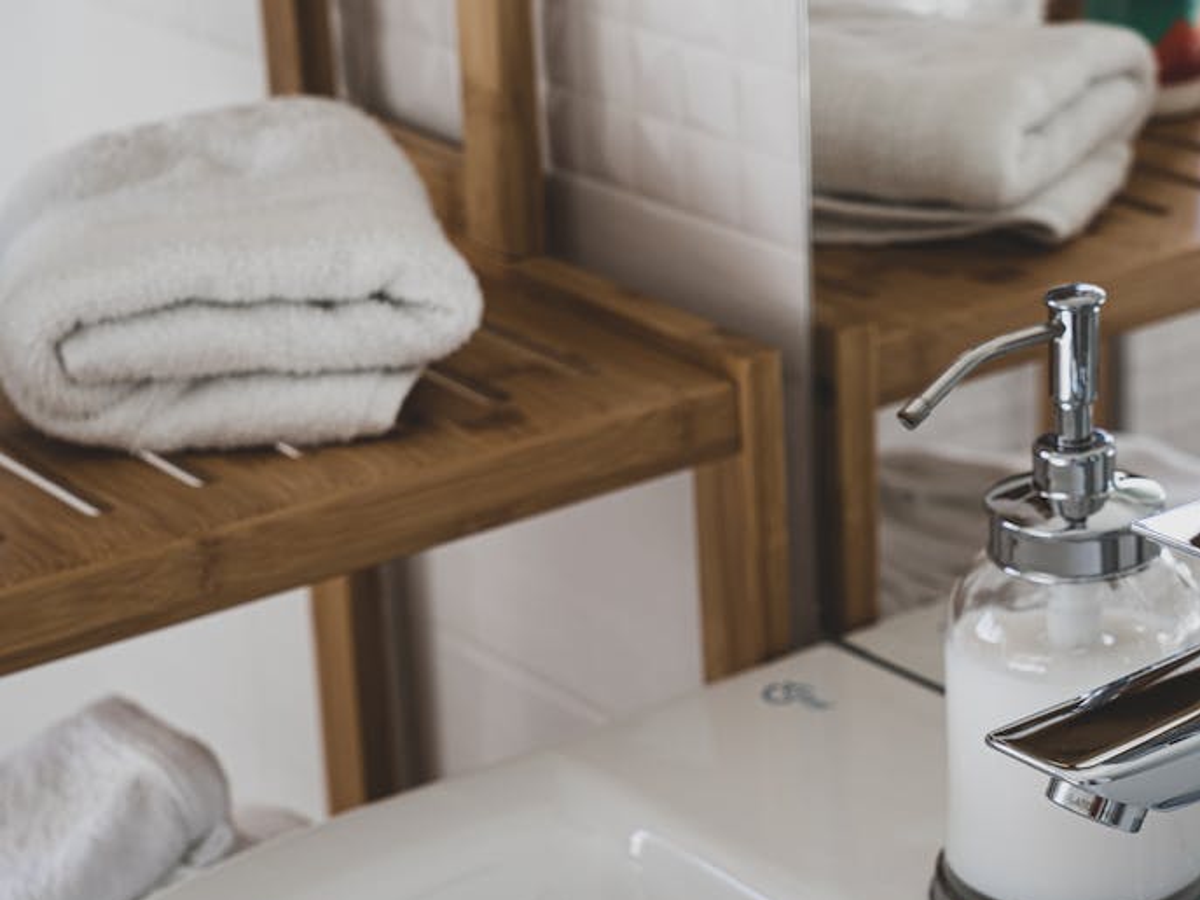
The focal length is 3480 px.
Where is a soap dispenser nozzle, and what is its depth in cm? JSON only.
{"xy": [1061, 458], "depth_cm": 90.7}
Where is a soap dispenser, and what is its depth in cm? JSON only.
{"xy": [1045, 656], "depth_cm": 93.1}
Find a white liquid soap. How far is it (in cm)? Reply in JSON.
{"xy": [1013, 794], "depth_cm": 93.4}
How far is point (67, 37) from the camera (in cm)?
132.5
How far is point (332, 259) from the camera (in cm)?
104.8
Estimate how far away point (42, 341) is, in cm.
102.6
